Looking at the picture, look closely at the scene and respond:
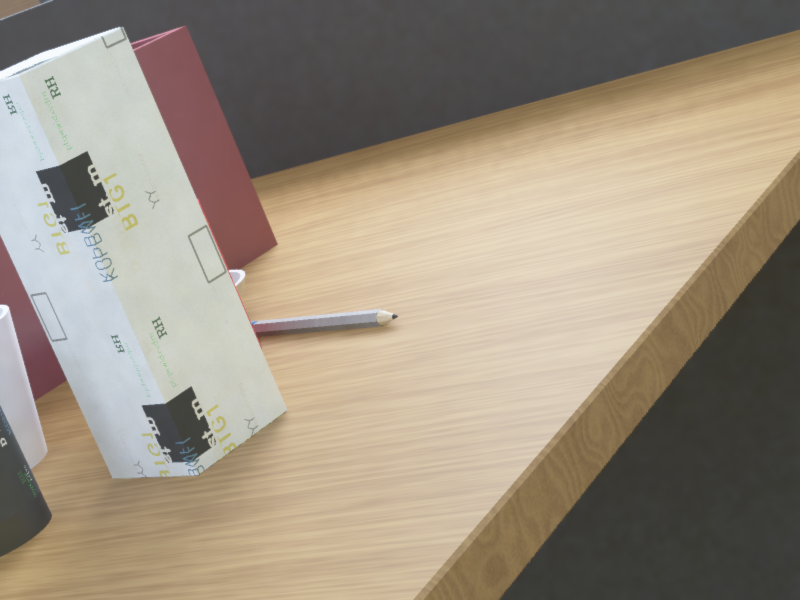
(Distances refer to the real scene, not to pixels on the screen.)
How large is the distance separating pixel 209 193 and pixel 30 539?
0.44m

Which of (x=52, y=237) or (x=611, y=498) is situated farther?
(x=611, y=498)

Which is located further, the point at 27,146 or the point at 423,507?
the point at 27,146

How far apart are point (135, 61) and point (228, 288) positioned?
0.393 ft

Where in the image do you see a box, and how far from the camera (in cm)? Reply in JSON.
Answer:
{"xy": [125, 265], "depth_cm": 84.2}

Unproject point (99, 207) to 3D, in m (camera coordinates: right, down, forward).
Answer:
(-0.140, -0.043, 0.835)

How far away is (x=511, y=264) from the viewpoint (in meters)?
1.01

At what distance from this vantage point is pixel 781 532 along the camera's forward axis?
150.2 centimetres

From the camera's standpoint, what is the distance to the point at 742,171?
1.01m

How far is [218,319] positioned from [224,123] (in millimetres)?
420

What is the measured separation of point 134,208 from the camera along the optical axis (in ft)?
2.79

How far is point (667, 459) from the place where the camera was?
152.6 cm

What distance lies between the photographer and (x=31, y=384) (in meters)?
1.13

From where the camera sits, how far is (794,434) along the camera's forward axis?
1.46 m

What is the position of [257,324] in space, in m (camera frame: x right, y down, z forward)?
(-0.085, 0.015, 1.062)

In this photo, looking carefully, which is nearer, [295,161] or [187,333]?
[187,333]

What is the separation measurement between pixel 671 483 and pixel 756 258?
2.092ft

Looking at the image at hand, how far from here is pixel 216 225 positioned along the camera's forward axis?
1259 mm
